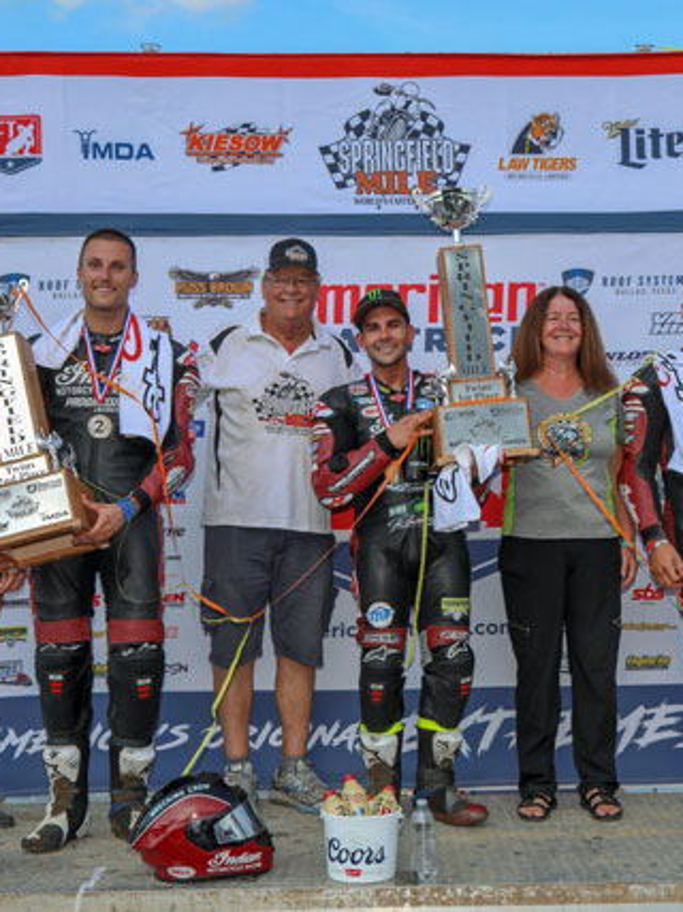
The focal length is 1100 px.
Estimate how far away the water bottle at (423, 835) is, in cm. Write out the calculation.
Edge pixels: (418, 797), (425, 884)
Physical size ~ 25.0 cm
Size in the image = sqrt((425 - 418)**2 + (884 - 797)**2) = 87 px
Distance from the camera = focal length * physical size / size in the image = 1100 * 25.0 / 87 = 316.1 cm
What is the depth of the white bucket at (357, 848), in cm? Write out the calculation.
Edge pixels: (323, 848), (399, 848)
Physical size ~ 21.6 cm
Size in the image = 399 - 323 = 76 px
Distance from the camera = focal length * physical size / size in the image = 1100 * 21.6 / 76 = 312.6 cm
